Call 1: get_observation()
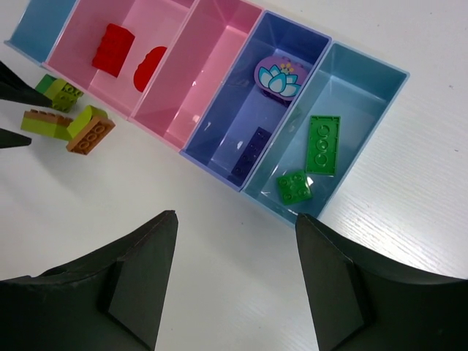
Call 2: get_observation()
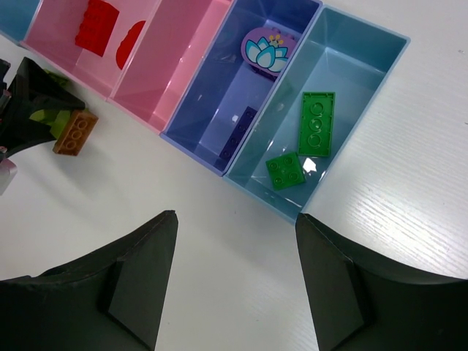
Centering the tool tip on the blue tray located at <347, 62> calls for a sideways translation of 4.5 inches right.
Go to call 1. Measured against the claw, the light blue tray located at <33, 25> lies left.
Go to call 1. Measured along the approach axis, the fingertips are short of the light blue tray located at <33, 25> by 13.0 inches.
